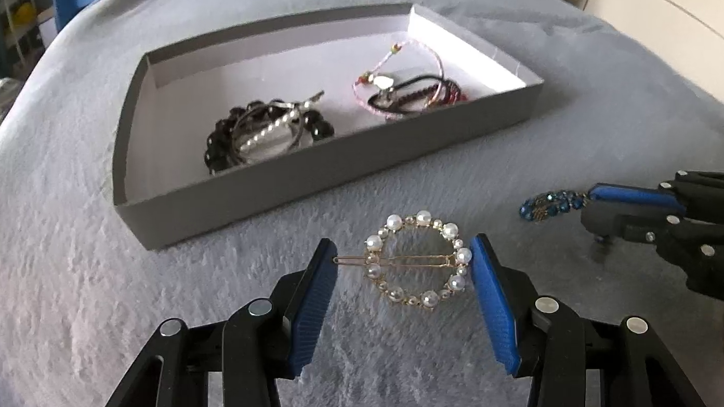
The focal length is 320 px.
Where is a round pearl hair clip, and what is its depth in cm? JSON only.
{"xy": [374, 260], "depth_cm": 11.7}
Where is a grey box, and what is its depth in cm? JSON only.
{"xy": [186, 84], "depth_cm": 22.7}
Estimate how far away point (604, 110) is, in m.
0.297
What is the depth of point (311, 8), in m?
0.404
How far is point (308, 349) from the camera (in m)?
0.076
